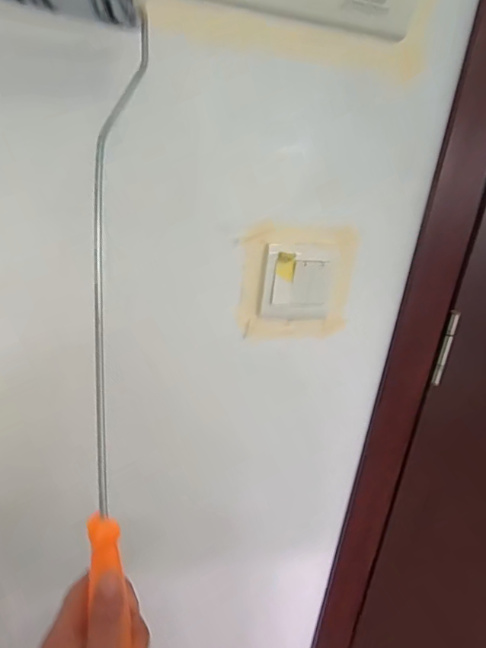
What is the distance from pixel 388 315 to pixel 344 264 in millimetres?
98

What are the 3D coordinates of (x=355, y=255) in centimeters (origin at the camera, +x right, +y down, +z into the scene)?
(13.2, -8.1, 54.1)

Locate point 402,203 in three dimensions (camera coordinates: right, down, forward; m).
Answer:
(0.185, -0.139, 0.536)

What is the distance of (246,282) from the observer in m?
0.523

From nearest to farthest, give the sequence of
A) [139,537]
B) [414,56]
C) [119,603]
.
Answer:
1. [119,603]
2. [414,56]
3. [139,537]

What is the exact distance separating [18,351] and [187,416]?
0.805ft

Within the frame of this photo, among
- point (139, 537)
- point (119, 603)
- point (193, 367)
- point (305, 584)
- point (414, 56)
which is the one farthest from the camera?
point (305, 584)

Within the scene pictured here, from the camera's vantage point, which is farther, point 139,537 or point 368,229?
point 139,537

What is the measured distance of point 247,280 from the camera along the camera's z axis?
522mm

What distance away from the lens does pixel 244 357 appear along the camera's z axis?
0.620m

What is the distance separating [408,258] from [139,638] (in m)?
0.475

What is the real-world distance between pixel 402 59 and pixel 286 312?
289mm

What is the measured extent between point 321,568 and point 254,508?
19.2 centimetres

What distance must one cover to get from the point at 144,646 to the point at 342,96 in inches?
20.64

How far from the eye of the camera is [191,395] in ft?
2.088

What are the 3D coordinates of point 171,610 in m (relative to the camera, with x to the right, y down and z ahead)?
(-0.125, 0.496, 0.801)

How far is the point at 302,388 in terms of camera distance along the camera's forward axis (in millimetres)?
638

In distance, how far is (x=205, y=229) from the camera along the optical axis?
53.6 cm

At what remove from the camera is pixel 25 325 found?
19.31 inches

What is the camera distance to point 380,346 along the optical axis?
0.601 metres

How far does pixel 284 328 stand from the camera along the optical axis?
563 millimetres

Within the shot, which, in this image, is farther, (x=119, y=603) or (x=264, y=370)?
(x=264, y=370)
